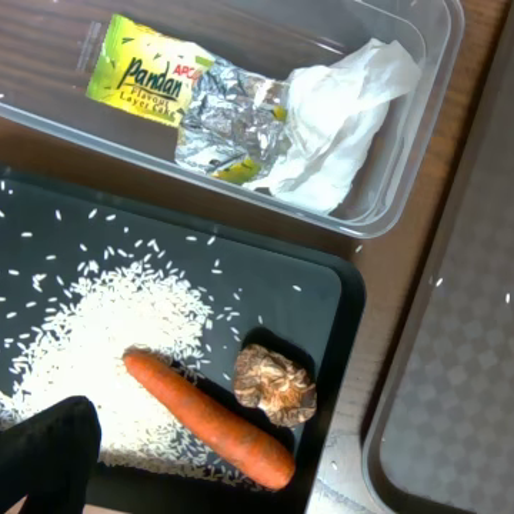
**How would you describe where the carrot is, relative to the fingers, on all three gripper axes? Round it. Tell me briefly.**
Should be 5 cm left, 17 cm down and 15 cm forward.

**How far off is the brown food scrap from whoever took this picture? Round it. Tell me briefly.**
Depth: 30 cm.

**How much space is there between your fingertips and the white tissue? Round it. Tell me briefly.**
Estimated at 23 cm.

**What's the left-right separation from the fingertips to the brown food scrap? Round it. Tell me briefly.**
3 cm left, approximately.

